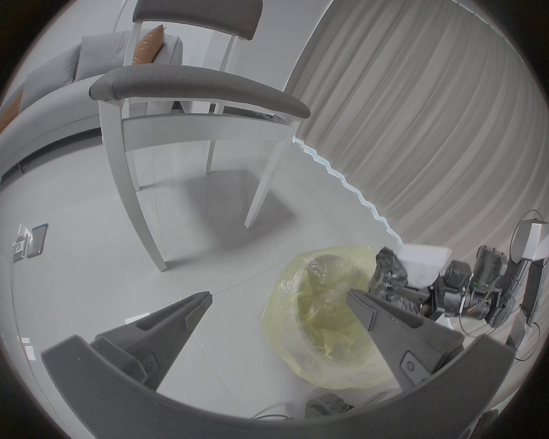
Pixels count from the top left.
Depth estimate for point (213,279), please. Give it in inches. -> 15.8
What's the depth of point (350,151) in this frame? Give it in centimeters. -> 126.9
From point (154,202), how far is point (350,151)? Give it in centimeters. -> 154.9
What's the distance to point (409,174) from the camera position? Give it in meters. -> 0.932
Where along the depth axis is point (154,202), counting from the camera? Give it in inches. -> 18.3
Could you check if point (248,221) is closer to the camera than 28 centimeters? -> No.
